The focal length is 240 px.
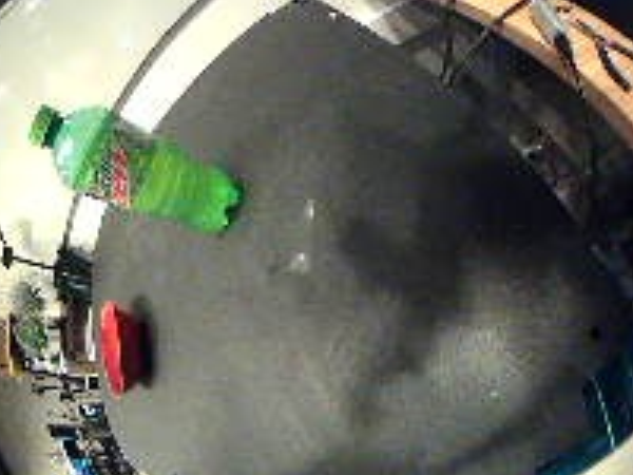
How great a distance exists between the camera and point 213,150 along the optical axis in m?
0.35

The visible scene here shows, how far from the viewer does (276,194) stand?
24.1 centimetres

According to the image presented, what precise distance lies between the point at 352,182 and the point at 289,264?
0.290ft

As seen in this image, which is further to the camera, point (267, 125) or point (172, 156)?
point (267, 125)

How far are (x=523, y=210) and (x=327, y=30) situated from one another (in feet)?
1.17

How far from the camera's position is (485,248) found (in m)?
0.13

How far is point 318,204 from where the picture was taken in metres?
0.21

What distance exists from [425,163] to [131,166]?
0.23m

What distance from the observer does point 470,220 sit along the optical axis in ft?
0.45

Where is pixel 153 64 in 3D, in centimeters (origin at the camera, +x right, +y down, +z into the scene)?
(-46.3, -45.0, 48.9)

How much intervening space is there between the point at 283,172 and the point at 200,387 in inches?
10.28

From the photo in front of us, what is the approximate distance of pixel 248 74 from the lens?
0.37 meters

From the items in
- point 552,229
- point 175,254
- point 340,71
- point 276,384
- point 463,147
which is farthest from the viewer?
point 175,254

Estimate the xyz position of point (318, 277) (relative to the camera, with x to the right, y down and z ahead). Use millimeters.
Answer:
(1, 31, 192)

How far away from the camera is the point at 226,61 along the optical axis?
46.4 centimetres

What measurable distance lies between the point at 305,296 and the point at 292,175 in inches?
4.59

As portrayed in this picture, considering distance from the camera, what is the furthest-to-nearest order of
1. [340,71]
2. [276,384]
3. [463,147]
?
1. [340,71]
2. [276,384]
3. [463,147]

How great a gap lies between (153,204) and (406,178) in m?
0.21

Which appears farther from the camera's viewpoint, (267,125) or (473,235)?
(267,125)

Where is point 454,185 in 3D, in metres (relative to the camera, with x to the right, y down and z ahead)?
(0.095, -0.035, 0.148)

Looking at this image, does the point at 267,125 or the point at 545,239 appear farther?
the point at 267,125

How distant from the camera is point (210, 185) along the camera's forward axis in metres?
0.23

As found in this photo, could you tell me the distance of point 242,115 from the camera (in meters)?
0.33
